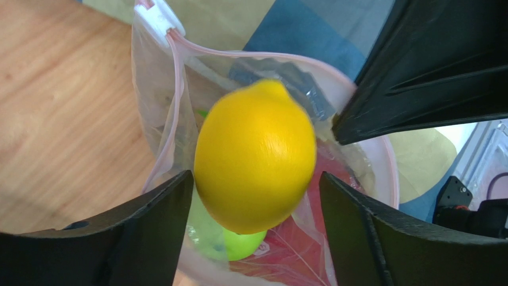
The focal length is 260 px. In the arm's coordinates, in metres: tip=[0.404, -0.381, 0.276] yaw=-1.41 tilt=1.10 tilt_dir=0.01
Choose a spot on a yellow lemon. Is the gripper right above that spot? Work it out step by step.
Yellow lemon: at (254, 160)
Spot straight below the gripper: (256, 178)
Gap right in the image ≈ -0.008 m
Gap up in the image ≈ 0.005 m
Image right, in the arm's axes = (cos(yaw), sin(yaw)) = (cos(-1.41), sin(-1.41)) = (0.160, -0.987)
Image up, in the arm's axes = (-sin(yaw), cos(yaw)) = (0.987, 0.160)
Move = gap right × image right + gap up × image up = -0.008 × (0.160, -0.987) + 0.005 × (0.987, 0.160) = (0.004, 0.009) m
Target = tip + move = (0.404, -0.381) + (0.004, 0.009) = (0.408, -0.372) m
Distance to move = √(0.004² + 0.009²) = 0.010 m
Lined up (within 0.02 m)? 0.010 < 0.02, so yes
